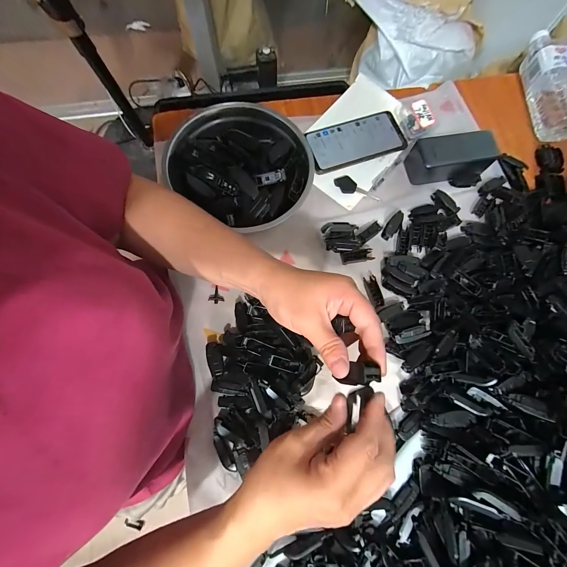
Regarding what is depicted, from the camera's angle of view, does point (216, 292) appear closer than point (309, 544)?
No

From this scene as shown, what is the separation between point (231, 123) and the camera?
42.9 cm

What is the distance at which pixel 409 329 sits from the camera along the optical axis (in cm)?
36.0

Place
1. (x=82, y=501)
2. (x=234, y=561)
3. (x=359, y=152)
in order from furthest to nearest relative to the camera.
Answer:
(x=359, y=152) > (x=234, y=561) > (x=82, y=501)

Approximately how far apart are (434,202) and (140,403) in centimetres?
47.9

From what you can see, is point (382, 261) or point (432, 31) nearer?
point (382, 261)

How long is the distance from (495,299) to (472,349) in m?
0.085

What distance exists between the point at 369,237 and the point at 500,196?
230mm

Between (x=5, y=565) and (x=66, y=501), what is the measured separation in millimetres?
30

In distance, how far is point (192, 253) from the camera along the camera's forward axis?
0.272 metres

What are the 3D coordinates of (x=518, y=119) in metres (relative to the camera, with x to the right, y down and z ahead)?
(0.449, -0.311, 0.516)

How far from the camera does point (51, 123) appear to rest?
0.230 metres

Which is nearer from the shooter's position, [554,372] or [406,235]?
[554,372]

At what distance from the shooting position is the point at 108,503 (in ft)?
0.624

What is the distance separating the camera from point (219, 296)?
1.329 ft

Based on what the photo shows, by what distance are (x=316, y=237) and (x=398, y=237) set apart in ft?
0.421

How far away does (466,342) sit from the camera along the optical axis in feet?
1.131

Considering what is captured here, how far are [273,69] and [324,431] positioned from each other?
1202 millimetres

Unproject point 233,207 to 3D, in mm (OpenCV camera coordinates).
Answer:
(-66, -102, 383)

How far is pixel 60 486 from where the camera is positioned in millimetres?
163

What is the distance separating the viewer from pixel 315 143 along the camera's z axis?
464 mm

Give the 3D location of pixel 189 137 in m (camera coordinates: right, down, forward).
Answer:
(-0.136, -0.212, 0.420)

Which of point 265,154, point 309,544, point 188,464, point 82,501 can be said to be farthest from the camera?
point 265,154
